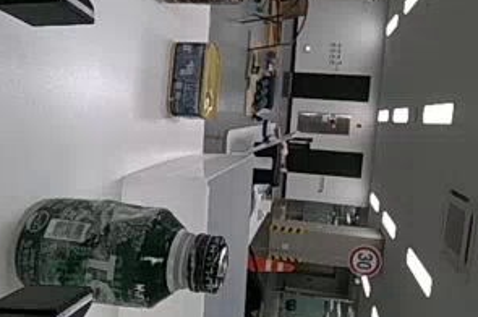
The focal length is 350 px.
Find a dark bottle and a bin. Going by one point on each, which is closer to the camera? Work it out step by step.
Dark bottle: at (102, 249), depth ≈ 21.8 cm
Bin: at (164, 196), depth ≈ 34.8 cm
Depths: 21.8 < 34.8
Closer to the camera: dark bottle
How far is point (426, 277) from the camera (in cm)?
507.5
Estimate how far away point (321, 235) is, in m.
8.617
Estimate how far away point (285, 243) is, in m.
8.736
